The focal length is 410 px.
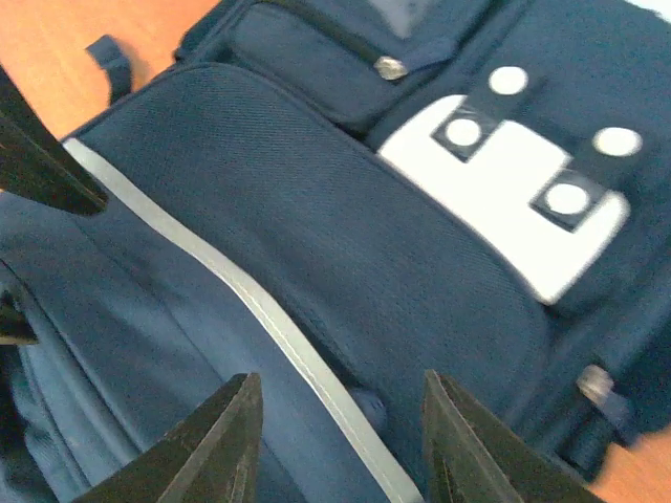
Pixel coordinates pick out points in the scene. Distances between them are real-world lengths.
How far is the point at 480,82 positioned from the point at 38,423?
0.905 ft

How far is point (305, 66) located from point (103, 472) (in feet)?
0.695

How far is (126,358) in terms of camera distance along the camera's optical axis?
0.159 m

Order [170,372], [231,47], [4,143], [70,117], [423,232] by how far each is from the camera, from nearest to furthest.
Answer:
[4,143]
[170,372]
[423,232]
[231,47]
[70,117]

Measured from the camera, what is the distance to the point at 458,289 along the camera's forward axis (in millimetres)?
178

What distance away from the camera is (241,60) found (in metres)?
0.236

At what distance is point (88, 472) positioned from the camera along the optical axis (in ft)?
0.522

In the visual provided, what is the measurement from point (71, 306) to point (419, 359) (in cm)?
14.3

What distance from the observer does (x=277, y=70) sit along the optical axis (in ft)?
0.748

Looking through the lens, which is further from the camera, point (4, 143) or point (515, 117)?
point (515, 117)

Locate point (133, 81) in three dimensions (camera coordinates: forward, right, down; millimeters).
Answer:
(352, -175, -147)

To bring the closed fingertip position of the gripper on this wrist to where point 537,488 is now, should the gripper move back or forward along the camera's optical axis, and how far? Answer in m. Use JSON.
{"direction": "back", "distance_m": 0.043}

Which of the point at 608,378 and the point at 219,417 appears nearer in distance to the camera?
the point at 219,417

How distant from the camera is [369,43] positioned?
221 mm

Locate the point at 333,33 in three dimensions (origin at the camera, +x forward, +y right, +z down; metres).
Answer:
(0.225, -0.001, -0.120)

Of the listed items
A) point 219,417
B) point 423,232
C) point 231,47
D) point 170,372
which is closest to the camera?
point 219,417

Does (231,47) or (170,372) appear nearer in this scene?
(170,372)

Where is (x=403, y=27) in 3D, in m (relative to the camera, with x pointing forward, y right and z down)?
(0.222, 0.036, -0.121)

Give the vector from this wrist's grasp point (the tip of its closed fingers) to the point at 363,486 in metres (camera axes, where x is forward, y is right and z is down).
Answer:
(0.040, 0.008, 0.045)

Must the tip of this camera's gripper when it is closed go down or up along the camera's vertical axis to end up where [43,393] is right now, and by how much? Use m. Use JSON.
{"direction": "down", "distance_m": 0.028}

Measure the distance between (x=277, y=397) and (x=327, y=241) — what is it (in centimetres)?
7.2

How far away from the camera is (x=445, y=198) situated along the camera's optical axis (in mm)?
198

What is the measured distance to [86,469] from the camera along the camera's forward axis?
16.0 cm

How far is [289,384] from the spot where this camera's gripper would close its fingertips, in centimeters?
5.8

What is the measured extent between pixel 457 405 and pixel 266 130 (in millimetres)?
172

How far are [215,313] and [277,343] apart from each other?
0.028 metres

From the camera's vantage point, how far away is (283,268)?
18.5 cm
